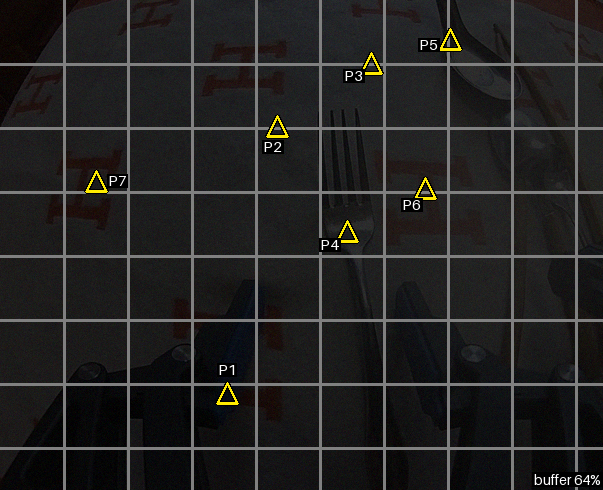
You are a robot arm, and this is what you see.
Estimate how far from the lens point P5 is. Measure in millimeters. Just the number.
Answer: 161
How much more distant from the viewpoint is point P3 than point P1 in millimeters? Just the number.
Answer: 83
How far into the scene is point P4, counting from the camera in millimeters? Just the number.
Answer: 137
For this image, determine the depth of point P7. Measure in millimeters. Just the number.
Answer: 152
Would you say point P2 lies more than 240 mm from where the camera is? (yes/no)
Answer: no
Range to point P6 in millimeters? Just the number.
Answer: 141
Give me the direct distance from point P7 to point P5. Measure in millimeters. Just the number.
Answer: 218
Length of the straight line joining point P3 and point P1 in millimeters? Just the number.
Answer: 172
